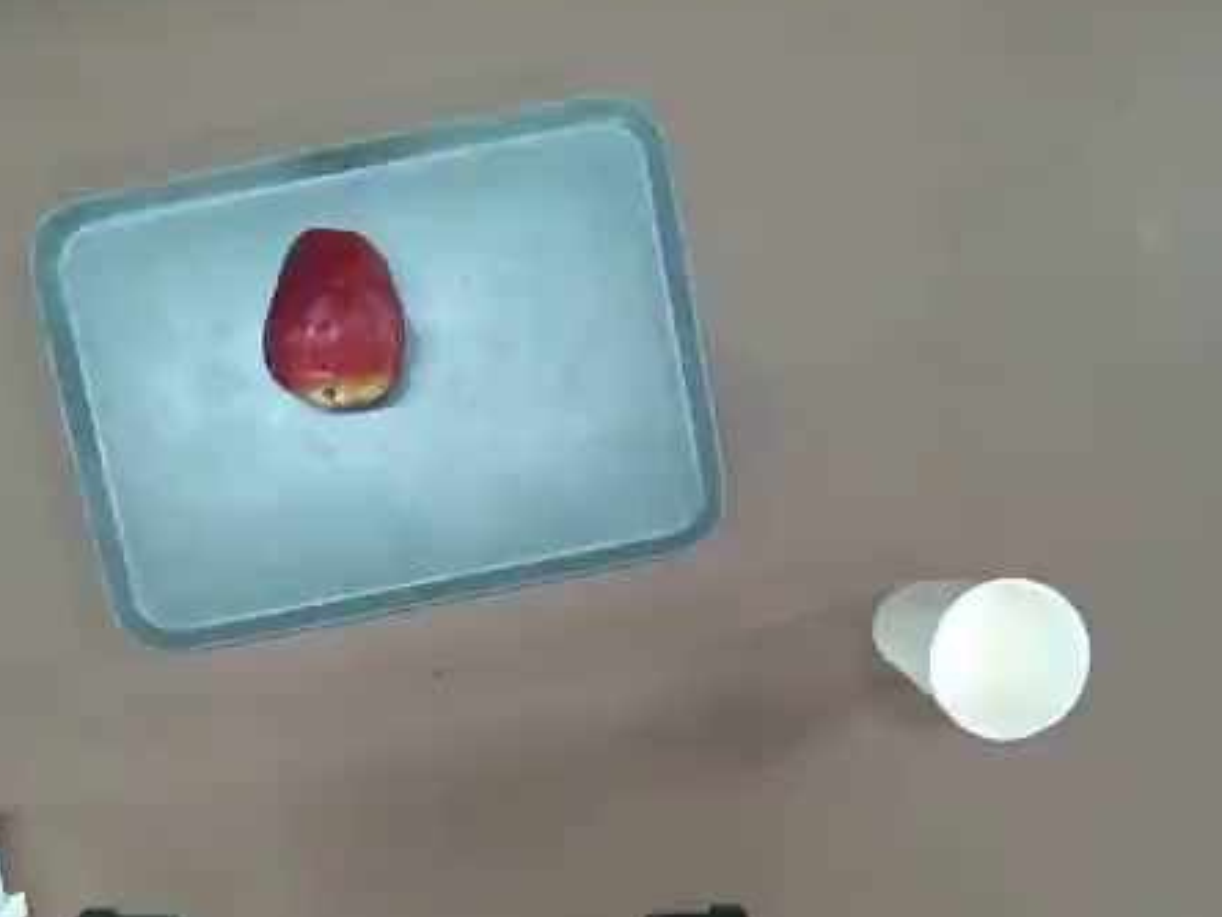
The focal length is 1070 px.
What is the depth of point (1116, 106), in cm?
58.3
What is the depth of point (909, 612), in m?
0.563
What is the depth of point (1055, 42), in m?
0.578
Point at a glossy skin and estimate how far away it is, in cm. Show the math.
Position in the image: (331, 334)
Opposite edges: (335, 229), (335, 408)
Size in the image = 408 - 229 = 179 px
Actual size ≈ 8.8 cm
Depth = focal length × actual size / size in the image = 1070 × 8.8 / 179 = 52.6 cm
